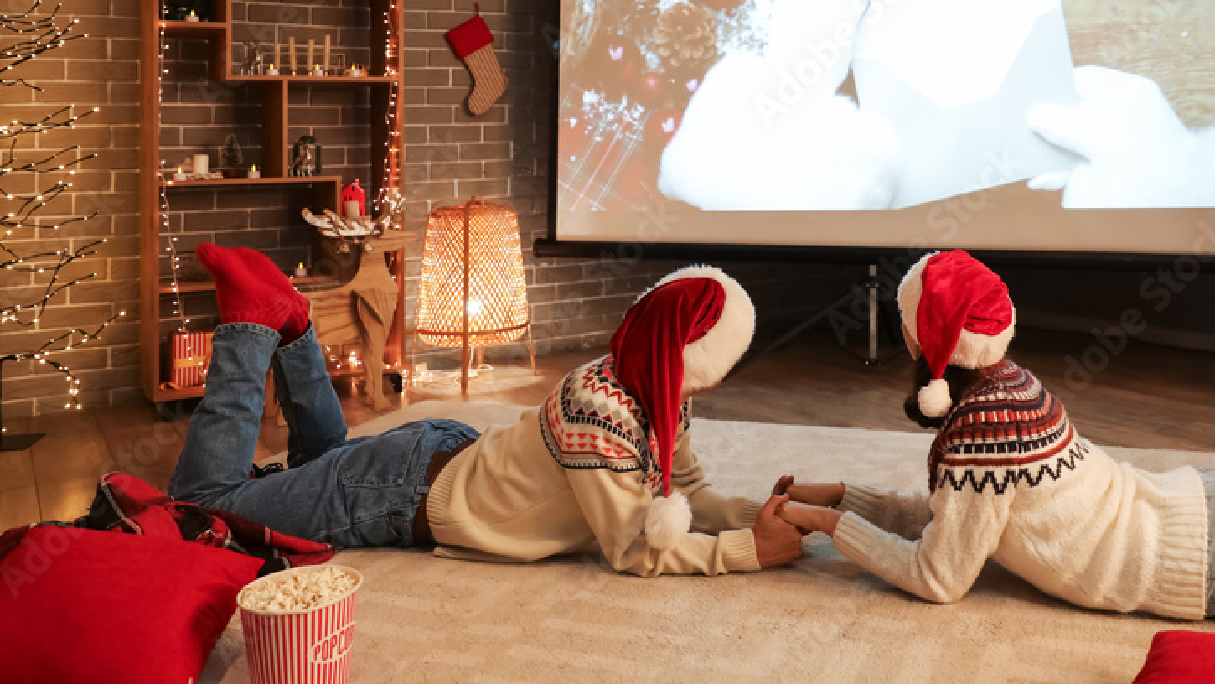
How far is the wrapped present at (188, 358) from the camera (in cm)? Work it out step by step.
Endpoints: (183, 328), (183, 388)
Physical size: about 19.8 cm
Apparent size = 388 - 328 = 60 px
Focal length: about 1190 px
Distance = focal length * physical size / apparent size = 1190 * 19.8 / 60 = 392.7 cm
